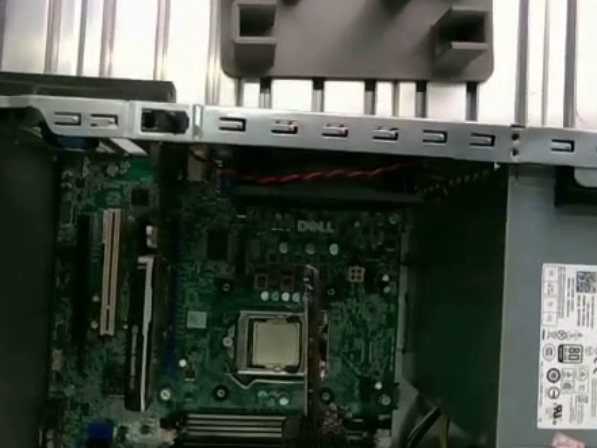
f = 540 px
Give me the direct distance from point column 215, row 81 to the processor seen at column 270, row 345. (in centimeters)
about 20 cm
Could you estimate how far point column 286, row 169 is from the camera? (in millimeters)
about 243 mm
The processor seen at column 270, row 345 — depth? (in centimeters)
about 38 cm
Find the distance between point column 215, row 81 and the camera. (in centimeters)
about 40 cm
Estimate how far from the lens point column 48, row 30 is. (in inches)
about 15 in
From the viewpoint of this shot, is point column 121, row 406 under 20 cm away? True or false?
false
